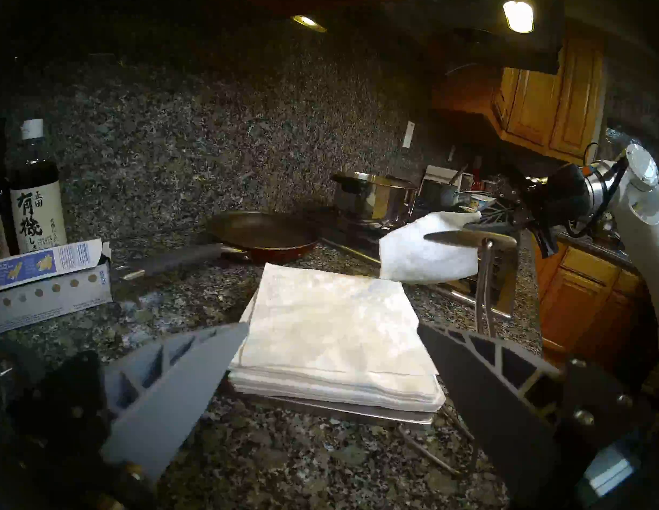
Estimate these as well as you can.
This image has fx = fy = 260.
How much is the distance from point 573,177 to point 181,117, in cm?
59.4

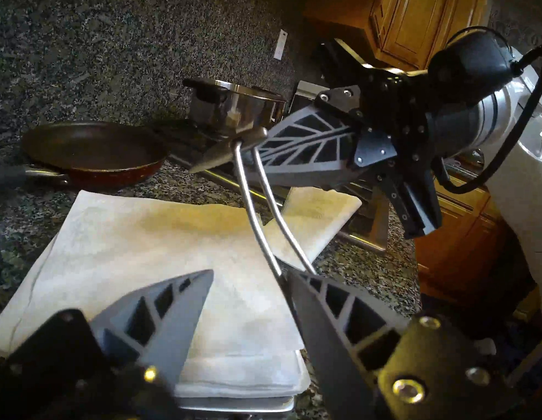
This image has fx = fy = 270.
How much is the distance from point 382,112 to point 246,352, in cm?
16.2

